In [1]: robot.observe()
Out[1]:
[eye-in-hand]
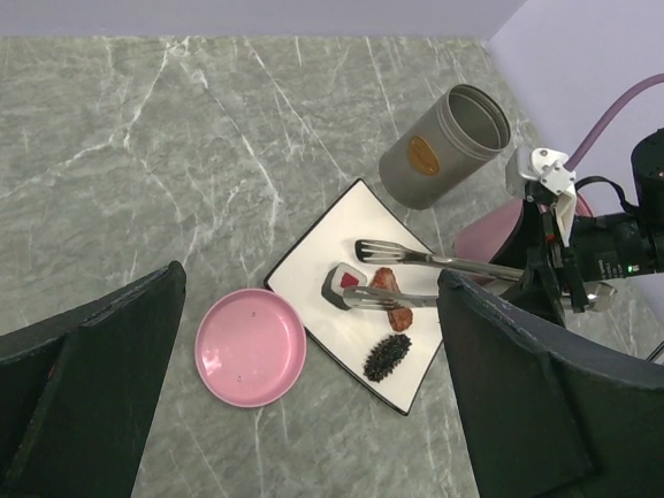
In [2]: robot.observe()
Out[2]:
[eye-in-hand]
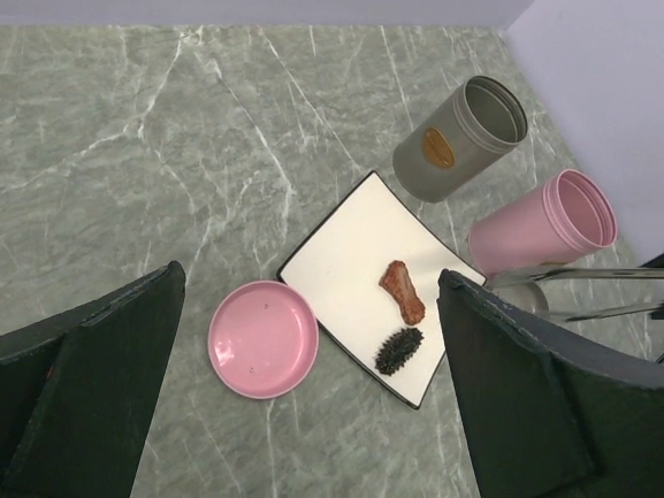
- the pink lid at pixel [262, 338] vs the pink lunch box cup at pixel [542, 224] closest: pink lid
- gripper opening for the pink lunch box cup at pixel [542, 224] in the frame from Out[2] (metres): 0.099
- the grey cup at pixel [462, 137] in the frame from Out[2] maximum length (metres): 0.185
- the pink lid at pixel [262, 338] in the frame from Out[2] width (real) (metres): 0.111
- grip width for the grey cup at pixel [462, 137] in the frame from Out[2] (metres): 0.097
